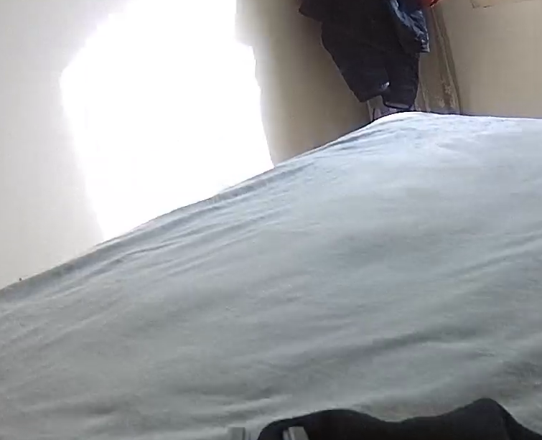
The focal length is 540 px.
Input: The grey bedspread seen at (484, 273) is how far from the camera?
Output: I'd say 42.2 cm.
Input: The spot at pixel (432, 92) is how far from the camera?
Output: I'd say 233.2 cm.
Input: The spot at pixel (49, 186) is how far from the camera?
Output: I'd say 138.3 cm.
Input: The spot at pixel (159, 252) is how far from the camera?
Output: I'd say 71.9 cm.
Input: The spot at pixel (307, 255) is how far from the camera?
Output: I'd say 57.7 cm.
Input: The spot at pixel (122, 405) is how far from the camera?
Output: I'd say 35.1 cm.
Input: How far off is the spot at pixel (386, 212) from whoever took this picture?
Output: Approximately 67.8 cm.
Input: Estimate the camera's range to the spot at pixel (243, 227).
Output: Roughly 75.7 cm.
